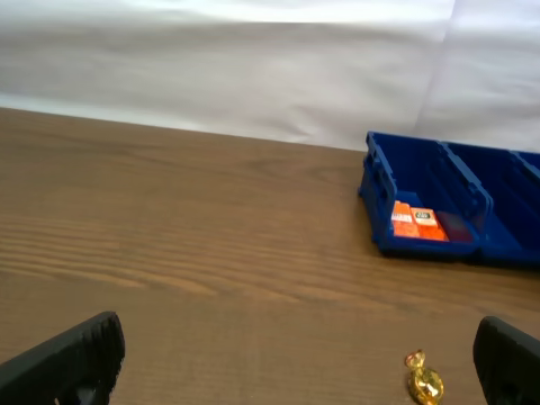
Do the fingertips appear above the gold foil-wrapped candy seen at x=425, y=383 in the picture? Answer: yes
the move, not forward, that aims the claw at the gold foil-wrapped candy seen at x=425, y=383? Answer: 9.0 cm to the right, 15.9 cm down
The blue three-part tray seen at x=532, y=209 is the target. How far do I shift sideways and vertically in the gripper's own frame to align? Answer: 26.1 cm to the right, 12.1 cm down
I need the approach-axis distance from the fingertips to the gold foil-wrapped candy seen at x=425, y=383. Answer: roughly 11.2 cm
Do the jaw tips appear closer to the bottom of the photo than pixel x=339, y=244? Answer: yes
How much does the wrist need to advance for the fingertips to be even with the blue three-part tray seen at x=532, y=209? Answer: roughly 32.1 cm
